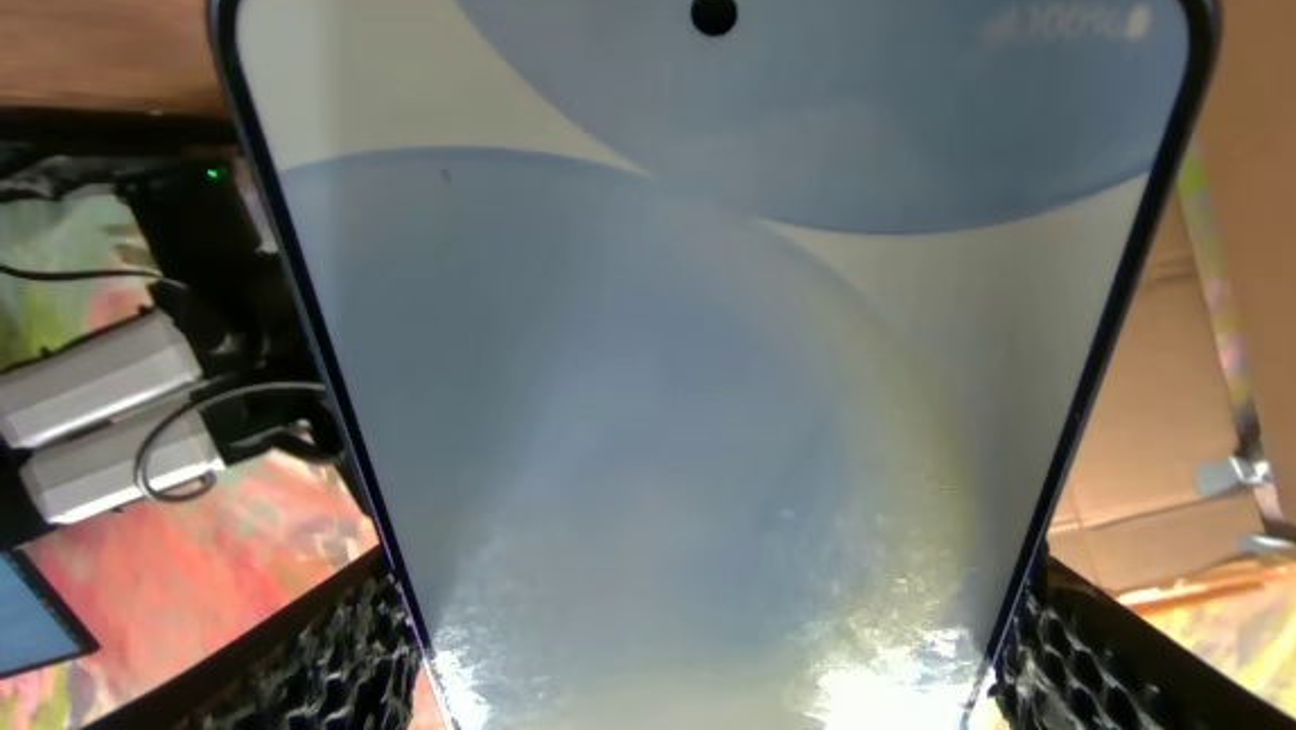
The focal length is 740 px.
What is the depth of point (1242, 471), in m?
1.005
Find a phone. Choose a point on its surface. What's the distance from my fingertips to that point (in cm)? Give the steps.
Where the fingertips would meet: at (717, 584), depth ≈ 9.5 cm
Phone: at (714, 186), depth ≈ 6.0 cm
Forward = object depth - fingertip depth = 6.0 - 9.5 = -3.5 cm
Right of the fingertips ≈ 0.0 cm
Down from the fingertips ≈ -4.5 cm
Total distance = √(forward² + right² + down²) = √((-3.5)² + 0.0² + (-4.5)²) = 5.7 cm
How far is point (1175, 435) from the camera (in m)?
0.999
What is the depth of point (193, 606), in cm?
121.5
